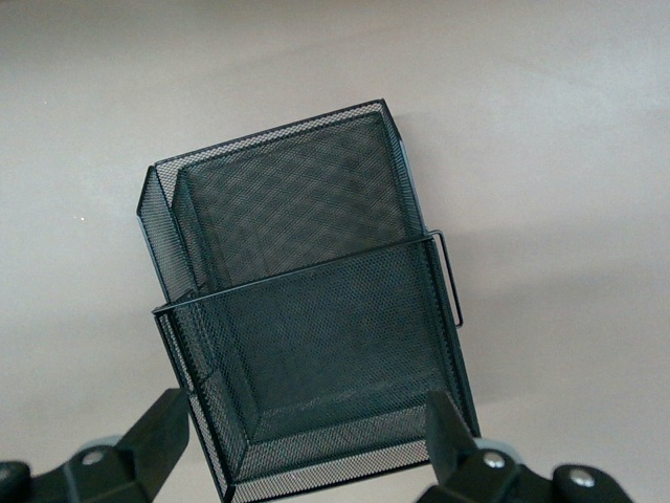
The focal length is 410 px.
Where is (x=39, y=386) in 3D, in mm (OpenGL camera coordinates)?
(-386, -172, -519)

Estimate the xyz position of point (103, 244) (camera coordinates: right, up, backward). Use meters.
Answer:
(-0.286, 0.011, -0.491)

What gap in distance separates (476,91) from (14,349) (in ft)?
2.135

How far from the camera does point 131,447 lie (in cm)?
11.3

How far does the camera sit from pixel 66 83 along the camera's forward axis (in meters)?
0.466

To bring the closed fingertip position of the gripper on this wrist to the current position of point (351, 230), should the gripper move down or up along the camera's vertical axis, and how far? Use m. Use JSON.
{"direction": "up", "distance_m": 0.087}

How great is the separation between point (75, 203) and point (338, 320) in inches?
13.67

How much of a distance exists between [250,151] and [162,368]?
29.4cm

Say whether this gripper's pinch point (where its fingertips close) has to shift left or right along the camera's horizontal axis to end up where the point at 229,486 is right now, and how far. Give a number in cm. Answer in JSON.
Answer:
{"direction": "left", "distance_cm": 9.2}

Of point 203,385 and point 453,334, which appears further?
point 203,385

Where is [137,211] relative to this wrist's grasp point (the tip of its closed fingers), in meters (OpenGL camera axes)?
(-0.166, 0.097, -0.192)

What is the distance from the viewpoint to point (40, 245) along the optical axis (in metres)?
0.493

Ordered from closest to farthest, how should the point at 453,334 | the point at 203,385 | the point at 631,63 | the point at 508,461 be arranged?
the point at 508,461, the point at 453,334, the point at 203,385, the point at 631,63

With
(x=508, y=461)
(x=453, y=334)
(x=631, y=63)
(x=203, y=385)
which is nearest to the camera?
(x=508, y=461)

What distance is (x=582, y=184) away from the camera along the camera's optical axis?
0.469 m

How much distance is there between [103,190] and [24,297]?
0.173 meters

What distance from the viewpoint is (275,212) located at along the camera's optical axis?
1.572 feet

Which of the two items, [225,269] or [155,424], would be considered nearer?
[155,424]

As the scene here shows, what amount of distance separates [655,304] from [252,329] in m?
0.490

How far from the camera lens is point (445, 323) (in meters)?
0.364

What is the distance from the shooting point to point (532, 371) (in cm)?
50.1

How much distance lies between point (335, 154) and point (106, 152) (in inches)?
10.69

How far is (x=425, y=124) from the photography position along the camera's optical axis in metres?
0.464

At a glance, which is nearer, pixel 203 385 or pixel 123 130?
pixel 203 385

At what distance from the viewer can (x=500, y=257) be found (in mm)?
483

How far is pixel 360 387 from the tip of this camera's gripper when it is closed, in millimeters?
357

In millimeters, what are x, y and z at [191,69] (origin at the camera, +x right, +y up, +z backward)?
(-168, 210, -461)
